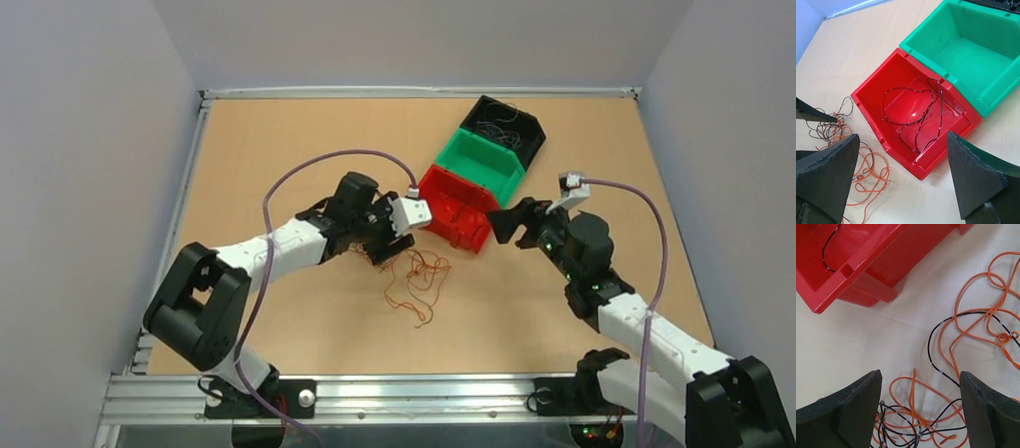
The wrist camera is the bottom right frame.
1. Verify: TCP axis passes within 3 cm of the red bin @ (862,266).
no
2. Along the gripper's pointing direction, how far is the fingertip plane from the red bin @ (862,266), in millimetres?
approximately 41 mm
